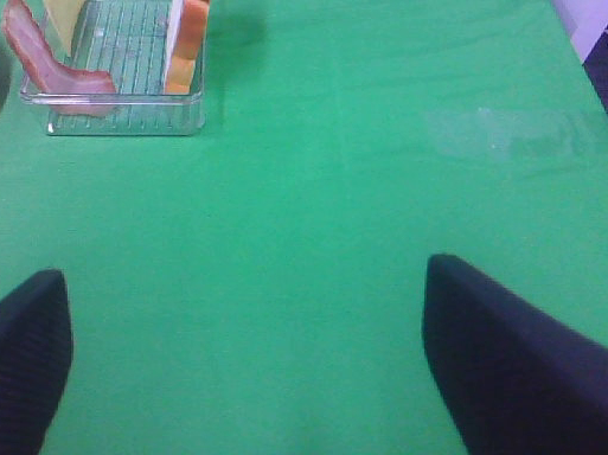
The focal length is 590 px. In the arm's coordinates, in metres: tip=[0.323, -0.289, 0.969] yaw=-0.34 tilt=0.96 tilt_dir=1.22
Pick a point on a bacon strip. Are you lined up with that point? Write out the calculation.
Bacon strip: at (50, 75)
Going straight down, the gripper lands: below the image
Gap right in the image ≈ -0.135 m
Gap up in the image ≈ 0.268 m
Image right, in the arm's axes = (cos(yaw), sin(yaw)) = (cos(-0.34), sin(-0.34)) = (0.943, -0.333)
Image up, in the arm's axes = (-sin(yaw), cos(yaw)) = (0.333, 0.943)
Move = gap right × image right + gap up × image up = -0.135 × (0.943, -0.333) + 0.268 × (0.333, 0.943) = (-0.038, 0.298) m
New position = tip + move = (0.323, -0.289) + (-0.038, 0.298) = (0.285, 0.009) m
Length of the move = √((-0.038)² + 0.298²) = 0.300 m
Lined up (within 0.02 m)? 0.300 ≥ 0.02, so no
